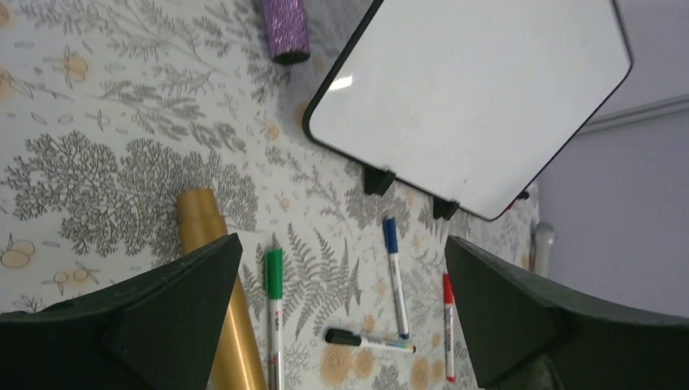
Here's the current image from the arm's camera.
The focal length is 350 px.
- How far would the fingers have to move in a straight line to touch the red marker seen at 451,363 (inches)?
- Measured at the fingertips, my distance to the red marker seen at 451,363 is 15.8 inches.
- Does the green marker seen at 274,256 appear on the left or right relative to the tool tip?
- To reach the green marker seen at 274,256, the hand has to go left.
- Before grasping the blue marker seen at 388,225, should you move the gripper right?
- Yes
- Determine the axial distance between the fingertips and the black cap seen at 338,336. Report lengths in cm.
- Counting only the direction the gripper points, the black cap seen at 338,336 is ahead of the jaw tips by 3.0 centimetres.
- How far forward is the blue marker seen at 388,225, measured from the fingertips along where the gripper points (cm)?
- In the gripper's forward direction, the gap from the tips to the blue marker seen at 388,225 measures 15.8 centimetres.
